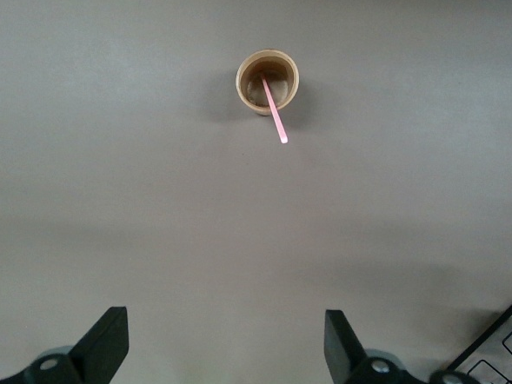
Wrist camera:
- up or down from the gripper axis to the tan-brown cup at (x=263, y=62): up
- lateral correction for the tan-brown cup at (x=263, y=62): right
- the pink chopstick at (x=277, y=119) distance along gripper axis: 26.2 centimetres
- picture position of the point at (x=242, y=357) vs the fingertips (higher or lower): lower
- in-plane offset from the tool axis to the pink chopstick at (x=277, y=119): right by 4.5 centimetres; up by 12.1 centimetres
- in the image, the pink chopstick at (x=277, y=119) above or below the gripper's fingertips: above
